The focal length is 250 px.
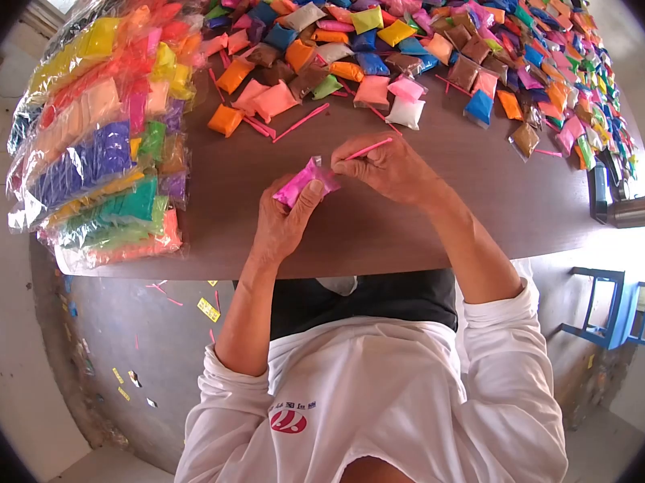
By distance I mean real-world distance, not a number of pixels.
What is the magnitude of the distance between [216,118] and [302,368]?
418 mm

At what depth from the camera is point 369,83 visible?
322 millimetres

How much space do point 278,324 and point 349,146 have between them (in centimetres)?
34.4

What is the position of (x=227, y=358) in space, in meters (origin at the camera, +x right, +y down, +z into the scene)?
(-0.135, 0.166, 0.302)

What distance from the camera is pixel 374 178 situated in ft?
0.839

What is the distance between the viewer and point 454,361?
1.170 ft

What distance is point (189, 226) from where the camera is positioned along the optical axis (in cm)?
36.3

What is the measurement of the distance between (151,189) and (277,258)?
19.5 cm

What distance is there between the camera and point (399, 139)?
23.4 centimetres

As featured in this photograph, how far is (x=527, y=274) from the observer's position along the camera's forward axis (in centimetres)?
63.5

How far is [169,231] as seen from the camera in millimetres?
333

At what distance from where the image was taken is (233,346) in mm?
301

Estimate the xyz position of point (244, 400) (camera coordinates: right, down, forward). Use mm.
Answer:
(-106, 215, 271)

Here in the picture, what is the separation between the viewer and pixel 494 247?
0.247 m

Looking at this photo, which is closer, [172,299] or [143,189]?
[143,189]

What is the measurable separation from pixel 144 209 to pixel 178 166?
88 millimetres

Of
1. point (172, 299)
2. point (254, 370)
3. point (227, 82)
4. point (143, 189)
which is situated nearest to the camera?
point (143, 189)

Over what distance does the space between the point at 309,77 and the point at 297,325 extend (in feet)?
1.380

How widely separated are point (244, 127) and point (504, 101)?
18.54 inches

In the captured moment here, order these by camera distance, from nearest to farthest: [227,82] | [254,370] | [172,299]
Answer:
[254,370] < [227,82] < [172,299]

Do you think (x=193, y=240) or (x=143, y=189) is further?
(x=193, y=240)

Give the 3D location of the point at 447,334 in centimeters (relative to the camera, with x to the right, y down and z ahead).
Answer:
(22.9, 17.3, 39.2)
